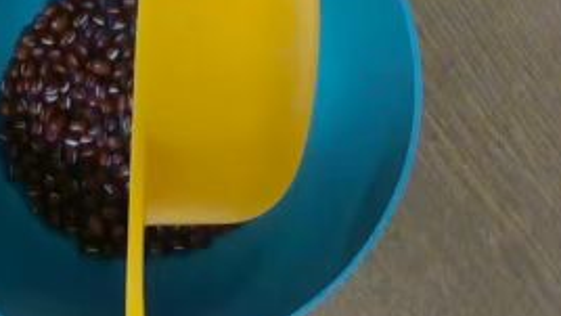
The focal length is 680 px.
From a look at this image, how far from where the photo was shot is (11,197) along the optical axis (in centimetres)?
24.7

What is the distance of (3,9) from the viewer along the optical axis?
0.239 metres

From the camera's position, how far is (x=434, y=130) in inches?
13.08

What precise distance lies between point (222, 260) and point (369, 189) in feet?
0.208

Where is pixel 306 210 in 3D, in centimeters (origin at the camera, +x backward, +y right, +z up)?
(-25.1, 0.8, -1.9)

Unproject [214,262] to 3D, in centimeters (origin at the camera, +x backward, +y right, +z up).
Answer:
(-25.6, -2.5, -3.9)

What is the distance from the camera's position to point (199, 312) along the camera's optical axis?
0.751 ft

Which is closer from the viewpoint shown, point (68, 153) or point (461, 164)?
point (68, 153)

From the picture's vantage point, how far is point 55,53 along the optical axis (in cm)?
25.3

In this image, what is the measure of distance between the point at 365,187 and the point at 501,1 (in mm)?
160

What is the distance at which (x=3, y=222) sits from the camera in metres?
0.235

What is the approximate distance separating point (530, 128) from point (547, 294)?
0.251 ft

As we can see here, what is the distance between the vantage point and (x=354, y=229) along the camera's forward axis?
22.4cm

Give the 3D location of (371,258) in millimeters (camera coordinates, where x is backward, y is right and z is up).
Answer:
(-322, 40, -46)

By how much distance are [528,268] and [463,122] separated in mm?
73

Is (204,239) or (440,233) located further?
(440,233)

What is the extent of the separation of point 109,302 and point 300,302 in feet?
0.222

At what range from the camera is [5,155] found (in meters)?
0.249

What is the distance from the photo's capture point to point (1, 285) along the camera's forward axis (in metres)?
0.204

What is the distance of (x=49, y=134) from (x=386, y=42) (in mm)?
127

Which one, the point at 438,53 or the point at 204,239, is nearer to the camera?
the point at 204,239
